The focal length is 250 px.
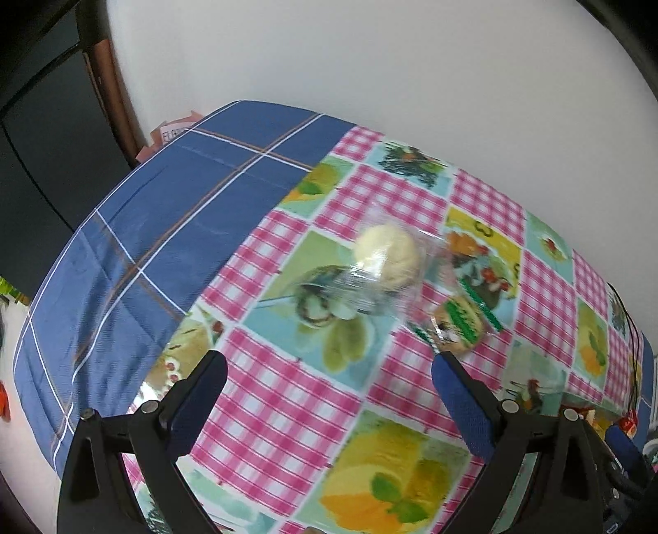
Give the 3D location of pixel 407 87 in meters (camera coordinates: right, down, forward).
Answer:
(0.116, -0.284, 0.273)

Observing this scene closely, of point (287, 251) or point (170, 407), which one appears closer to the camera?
point (170, 407)

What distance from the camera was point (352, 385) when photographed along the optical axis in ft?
0.616

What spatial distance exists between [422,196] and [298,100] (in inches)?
11.84

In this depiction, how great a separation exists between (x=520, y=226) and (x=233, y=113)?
0.515 metres

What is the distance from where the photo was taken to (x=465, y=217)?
269mm

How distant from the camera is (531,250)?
255mm

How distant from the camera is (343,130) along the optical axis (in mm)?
340

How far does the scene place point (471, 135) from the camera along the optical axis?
27.4 centimetres

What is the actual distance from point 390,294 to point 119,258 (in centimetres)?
30.6

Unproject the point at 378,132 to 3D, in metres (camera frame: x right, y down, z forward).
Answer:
(0.081, -0.241, 0.348)

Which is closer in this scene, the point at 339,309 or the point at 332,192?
the point at 339,309

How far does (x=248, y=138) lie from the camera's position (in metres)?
0.331

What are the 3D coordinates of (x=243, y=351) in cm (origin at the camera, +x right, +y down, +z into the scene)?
(-6.9, 5.7, 19.4)

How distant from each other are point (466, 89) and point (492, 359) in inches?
13.42

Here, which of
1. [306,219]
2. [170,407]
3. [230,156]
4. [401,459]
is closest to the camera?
[170,407]

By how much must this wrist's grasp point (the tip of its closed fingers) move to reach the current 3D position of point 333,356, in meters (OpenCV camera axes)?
(0.005, 0.025, 0.067)

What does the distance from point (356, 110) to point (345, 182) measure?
0.173 m

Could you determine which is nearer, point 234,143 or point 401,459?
point 401,459

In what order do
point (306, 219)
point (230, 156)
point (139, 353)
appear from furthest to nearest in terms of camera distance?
1. point (230, 156)
2. point (306, 219)
3. point (139, 353)

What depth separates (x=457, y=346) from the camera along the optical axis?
0.609 ft

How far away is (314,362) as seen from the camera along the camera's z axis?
7.66 inches

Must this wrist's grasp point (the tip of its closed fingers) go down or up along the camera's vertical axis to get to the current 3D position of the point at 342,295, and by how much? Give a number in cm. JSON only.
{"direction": "up", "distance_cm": 2.3}

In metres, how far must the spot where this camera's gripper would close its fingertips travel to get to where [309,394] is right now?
0.075

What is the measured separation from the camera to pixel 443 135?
0.979 ft

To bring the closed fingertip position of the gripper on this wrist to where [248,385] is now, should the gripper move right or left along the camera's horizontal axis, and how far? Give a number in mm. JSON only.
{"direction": "left", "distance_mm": 63}

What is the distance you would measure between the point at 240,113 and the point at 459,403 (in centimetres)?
51.3
